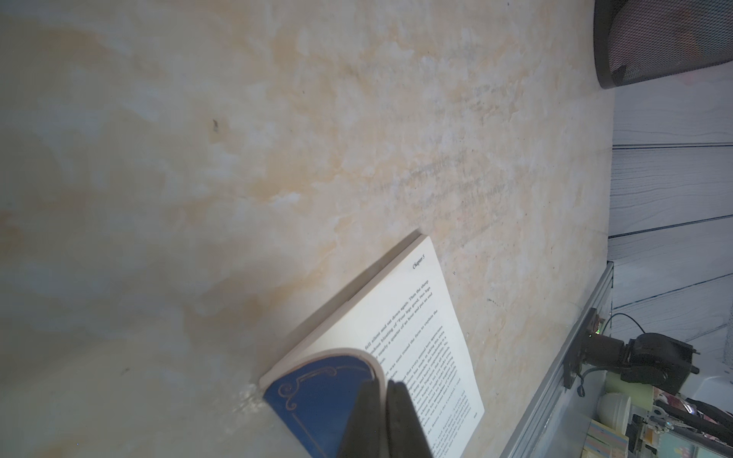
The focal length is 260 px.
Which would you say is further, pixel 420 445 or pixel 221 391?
pixel 221 391

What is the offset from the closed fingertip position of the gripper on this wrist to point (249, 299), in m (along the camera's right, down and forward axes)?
(-0.059, -0.020, 0.031)

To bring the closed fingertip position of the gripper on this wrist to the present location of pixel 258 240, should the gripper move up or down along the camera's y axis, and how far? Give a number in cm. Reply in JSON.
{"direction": "up", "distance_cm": 4.7}

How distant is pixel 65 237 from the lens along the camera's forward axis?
86mm

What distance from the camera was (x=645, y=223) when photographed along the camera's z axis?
2.113 ft

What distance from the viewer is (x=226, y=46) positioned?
109mm

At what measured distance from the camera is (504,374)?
324 millimetres

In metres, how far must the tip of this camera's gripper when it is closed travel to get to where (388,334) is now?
0.087

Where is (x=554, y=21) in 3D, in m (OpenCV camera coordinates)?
(0.233, -0.249, 0.322)

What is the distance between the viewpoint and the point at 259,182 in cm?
12.3

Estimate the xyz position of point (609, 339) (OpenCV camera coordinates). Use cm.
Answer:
(47.6, 19.7, 50.7)

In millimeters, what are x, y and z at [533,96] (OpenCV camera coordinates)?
(194, -151, 302)

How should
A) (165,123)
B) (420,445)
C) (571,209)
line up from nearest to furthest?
(420,445) → (165,123) → (571,209)

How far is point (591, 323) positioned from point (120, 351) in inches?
29.05

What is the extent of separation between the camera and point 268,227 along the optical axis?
0.420 ft

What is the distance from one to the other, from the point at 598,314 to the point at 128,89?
0.824m

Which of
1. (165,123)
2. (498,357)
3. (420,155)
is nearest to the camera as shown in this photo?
(165,123)

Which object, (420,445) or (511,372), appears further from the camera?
(511,372)

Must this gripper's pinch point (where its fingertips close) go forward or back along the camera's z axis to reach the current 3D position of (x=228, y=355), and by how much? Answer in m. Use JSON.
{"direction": "forward", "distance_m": 0.027}

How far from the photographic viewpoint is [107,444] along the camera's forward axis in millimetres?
98

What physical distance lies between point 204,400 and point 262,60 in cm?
15.0

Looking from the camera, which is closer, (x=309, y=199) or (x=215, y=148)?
(x=215, y=148)

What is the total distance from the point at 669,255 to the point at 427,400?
0.884 m

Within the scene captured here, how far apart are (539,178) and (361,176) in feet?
0.944

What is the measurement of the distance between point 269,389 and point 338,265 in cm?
7.0

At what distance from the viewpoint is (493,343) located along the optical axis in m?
0.295

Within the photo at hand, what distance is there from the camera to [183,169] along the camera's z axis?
0.105m
